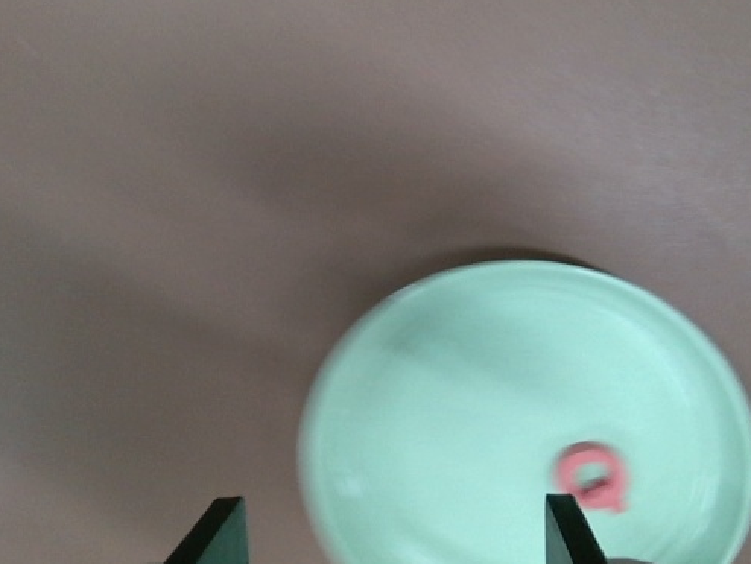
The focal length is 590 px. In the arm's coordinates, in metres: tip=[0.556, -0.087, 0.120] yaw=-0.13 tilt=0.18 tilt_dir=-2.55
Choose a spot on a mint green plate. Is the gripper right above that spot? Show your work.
Mint green plate: at (446, 409)
Going straight down, the gripper lands at: (440, 369)
Gap right in the picture: about 0.003 m
Gap up in the picture: about -0.020 m
Picture right, in the arm's axes = (cos(yaw), sin(yaw)) = (cos(-0.13), sin(-0.13)) = (0.992, -0.130)
Picture up, in the arm's axes = (-sin(yaw), cos(yaw)) = (0.130, 0.992)
Move = gap right * picture right + gap up * picture up = 0.003 * (0.992, -0.130) + (-0.020) * (0.130, 0.992) = (0.000, -0.020) m
Goal = tip + move = (0.556, -0.087) + (0.000, -0.020) = (0.556, -0.107) m
Distance to move = sqrt(0.000^2 + (-0.020)^2) = 0.02000 m
Lined up (within 0.02 m)? 0.02000 >= 0.02, so no
